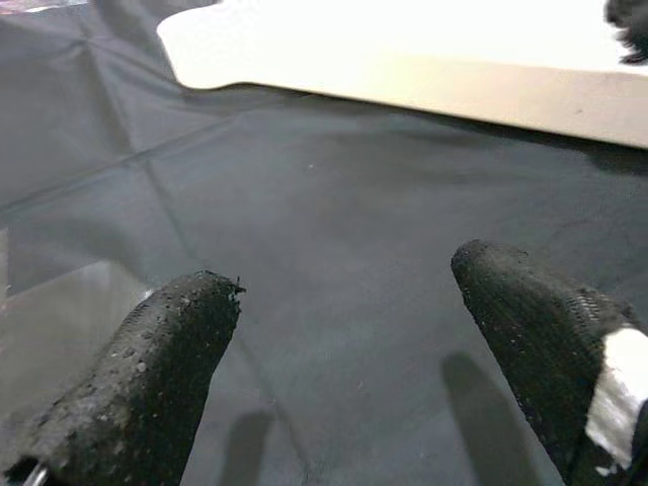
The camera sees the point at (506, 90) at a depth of 22 cm.
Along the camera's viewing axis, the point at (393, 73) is 25 cm out.
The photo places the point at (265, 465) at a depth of 13 cm.
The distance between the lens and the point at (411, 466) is 13 cm.
